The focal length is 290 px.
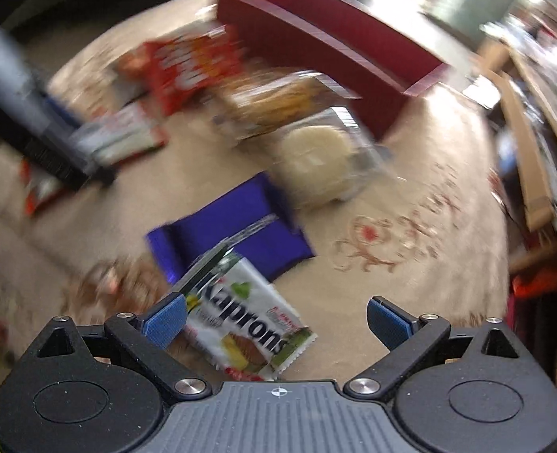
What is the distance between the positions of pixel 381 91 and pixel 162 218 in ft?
0.681

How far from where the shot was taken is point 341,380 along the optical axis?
0.568 ft

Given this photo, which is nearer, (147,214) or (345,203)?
(147,214)

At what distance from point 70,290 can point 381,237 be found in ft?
0.762

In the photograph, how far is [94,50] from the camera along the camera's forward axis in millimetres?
251

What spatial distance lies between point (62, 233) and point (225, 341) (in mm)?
139

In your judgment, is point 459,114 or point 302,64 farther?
point 459,114

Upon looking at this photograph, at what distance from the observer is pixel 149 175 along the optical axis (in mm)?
203

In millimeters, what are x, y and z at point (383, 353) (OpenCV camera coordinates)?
(75, 90, 186)

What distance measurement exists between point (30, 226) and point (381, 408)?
23.9 centimetres

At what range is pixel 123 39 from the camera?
0.266 meters

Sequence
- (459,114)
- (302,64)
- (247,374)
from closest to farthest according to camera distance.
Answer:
1. (247,374)
2. (302,64)
3. (459,114)

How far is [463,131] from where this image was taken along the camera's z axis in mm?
333

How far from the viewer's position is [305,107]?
0.716ft

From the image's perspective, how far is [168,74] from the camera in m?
0.225

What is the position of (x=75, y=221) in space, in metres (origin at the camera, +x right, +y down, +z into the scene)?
(-0.145, -0.004, 0.175)

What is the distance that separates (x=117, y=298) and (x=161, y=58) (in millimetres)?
200

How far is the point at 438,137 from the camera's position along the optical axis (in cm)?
30.7

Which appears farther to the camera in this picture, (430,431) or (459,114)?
(459,114)

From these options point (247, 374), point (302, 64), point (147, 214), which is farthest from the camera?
point (302, 64)

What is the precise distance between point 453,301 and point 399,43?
33.2cm

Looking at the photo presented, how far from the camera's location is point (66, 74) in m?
0.228

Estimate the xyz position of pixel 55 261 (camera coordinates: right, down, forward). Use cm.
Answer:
(-15.4, 2.3, 16.1)
